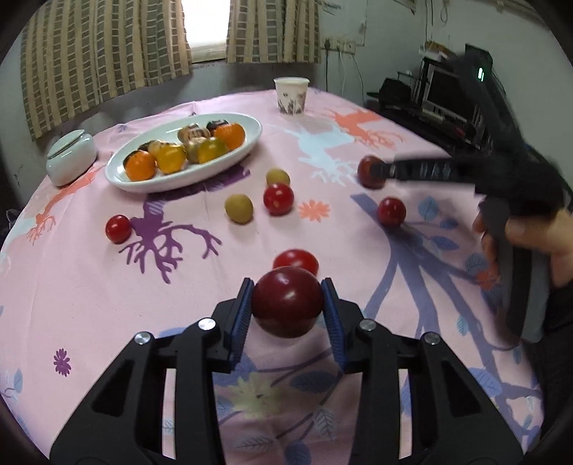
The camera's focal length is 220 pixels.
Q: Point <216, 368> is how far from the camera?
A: I'd say 0.063m.
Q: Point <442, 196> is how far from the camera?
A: I'd say 0.243m.
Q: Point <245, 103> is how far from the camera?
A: I'd say 0.494m.
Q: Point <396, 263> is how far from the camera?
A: I'd say 0.176m.
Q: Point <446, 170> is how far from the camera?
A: I'd say 0.106m.
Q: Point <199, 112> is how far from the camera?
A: I'd say 0.453m.
